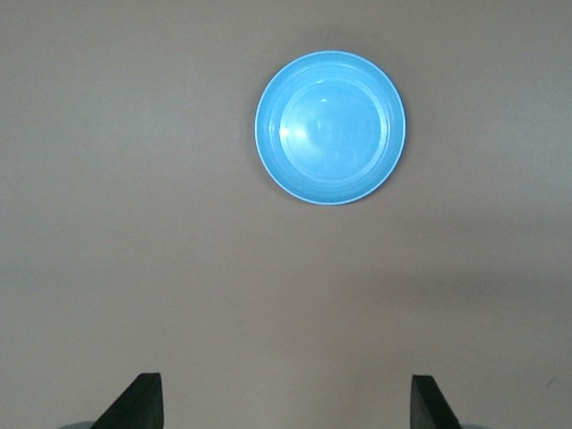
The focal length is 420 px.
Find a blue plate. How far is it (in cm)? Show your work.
Location: (329, 114)
Edges: (330, 51), (330, 204)
Size in the image = 204 - 51 = 153 px
True size: about 19.8 cm
Distance from the camera = focal length * true size / size in the image = 420 * 19.8 / 153 = 54.4 cm
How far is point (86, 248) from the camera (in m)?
0.629
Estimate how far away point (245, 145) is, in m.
0.593
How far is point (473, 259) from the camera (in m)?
0.603
